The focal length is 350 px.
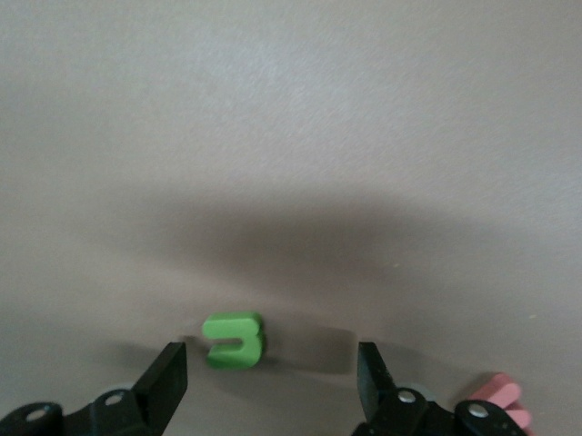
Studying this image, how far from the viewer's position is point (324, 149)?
0.141m

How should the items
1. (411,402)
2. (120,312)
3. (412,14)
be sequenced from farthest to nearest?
(120,312)
(412,14)
(411,402)

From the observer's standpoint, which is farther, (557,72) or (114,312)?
(114,312)

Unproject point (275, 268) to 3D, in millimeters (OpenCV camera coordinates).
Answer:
(-8, 20, 150)

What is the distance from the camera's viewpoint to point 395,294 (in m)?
0.151

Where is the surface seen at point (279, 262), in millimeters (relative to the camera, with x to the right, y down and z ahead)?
(-6, 17, 149)

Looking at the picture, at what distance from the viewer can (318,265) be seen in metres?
0.149

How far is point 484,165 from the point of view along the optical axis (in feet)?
0.461

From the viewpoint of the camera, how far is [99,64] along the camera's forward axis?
0.137 m

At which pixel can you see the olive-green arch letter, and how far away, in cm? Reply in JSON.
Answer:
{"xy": [254, 343], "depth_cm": 15.0}

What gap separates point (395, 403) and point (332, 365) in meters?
0.055

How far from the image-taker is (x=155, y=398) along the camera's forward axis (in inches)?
4.80

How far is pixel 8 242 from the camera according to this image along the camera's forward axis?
151mm

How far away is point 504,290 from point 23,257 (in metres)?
0.208

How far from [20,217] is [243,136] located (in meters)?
0.102

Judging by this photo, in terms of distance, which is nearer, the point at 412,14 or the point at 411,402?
the point at 411,402

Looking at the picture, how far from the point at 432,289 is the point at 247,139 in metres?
0.100

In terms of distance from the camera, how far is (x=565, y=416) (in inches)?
6.26
